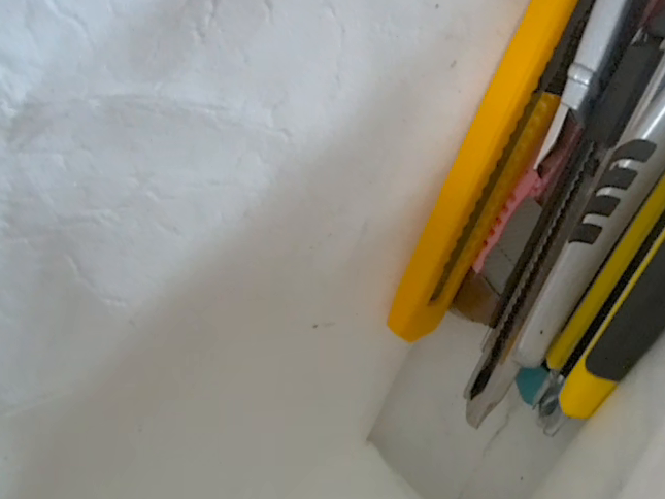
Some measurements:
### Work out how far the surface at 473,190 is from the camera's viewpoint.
263 mm

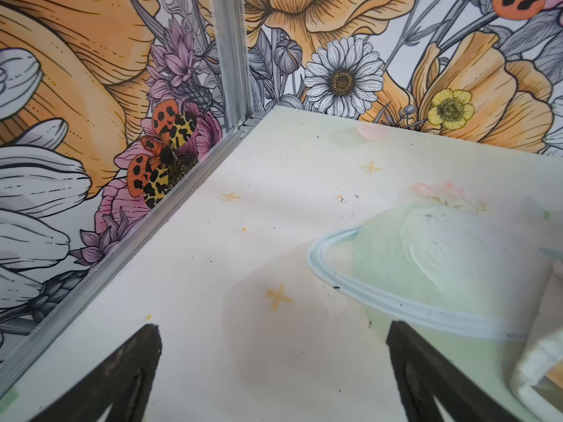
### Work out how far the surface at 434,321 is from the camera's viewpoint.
192 mm

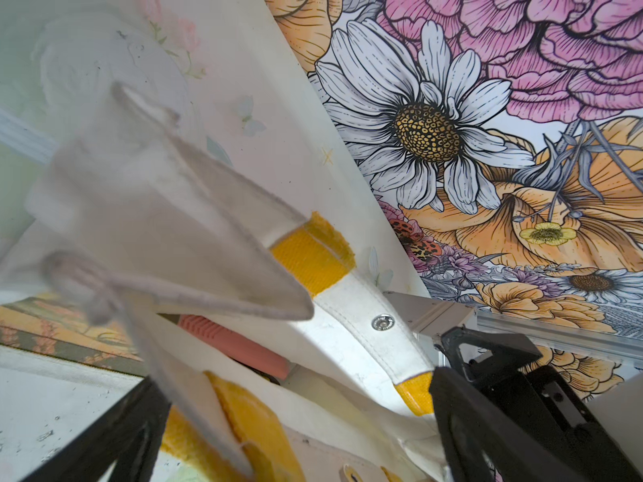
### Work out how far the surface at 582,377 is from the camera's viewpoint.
626 mm

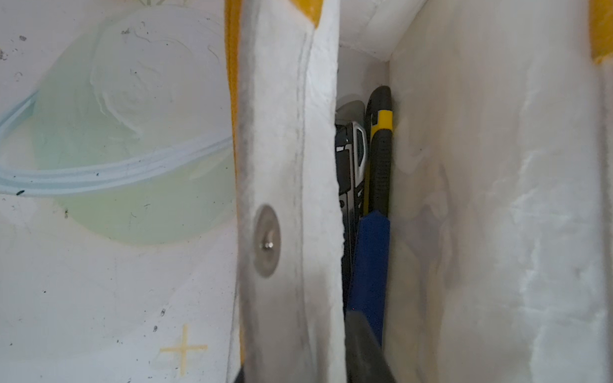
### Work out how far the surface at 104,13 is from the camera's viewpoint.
278 mm

